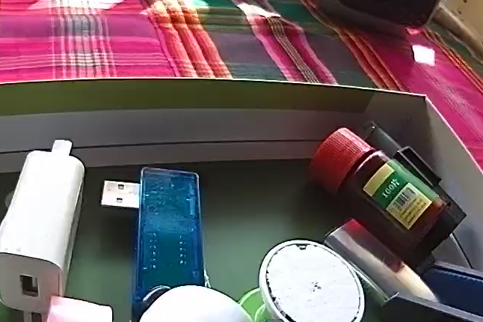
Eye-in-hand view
Question: If the robot grabbed at the view's centre and missed the white charger, which way should the next attempt move, right or left?
a: left
b: right
Answer: a

Question: If you ran np.fliplr on the photo, which side would the white charger appear on, left or right?
a: left
b: right
Answer: b

